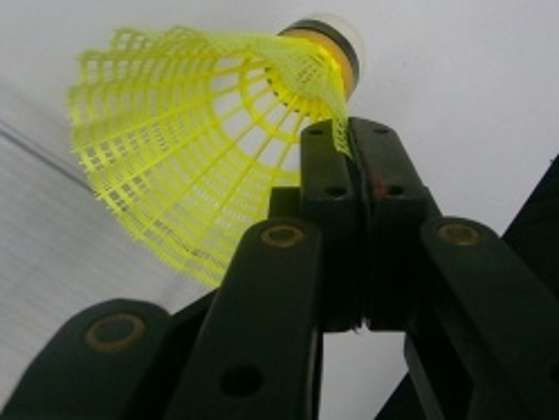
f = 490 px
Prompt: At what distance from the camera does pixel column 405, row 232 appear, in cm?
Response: 8.8 centimeters

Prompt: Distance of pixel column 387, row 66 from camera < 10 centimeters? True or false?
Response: false

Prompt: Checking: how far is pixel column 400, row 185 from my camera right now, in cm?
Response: 9.1 centimeters

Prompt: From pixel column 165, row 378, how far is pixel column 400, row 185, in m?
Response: 0.054 meters

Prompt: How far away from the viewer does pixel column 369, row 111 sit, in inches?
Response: 10.5 inches

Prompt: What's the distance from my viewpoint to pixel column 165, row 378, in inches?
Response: 2.5 inches

